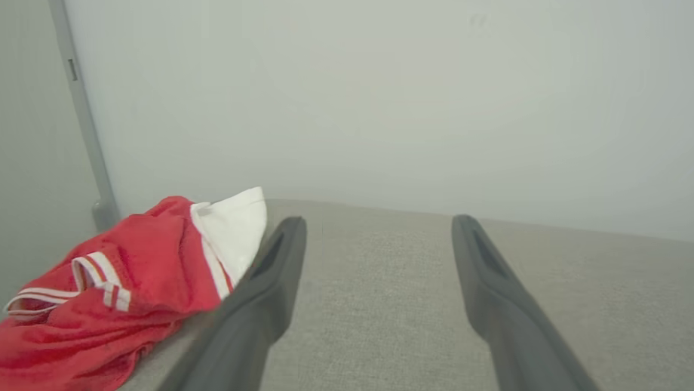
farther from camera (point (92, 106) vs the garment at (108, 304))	point (92, 106)
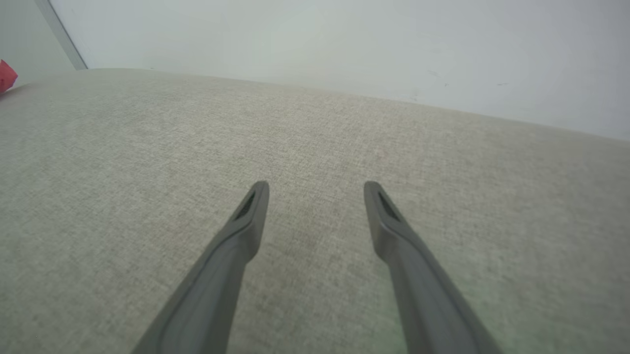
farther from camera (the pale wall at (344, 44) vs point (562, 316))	the pale wall at (344, 44)
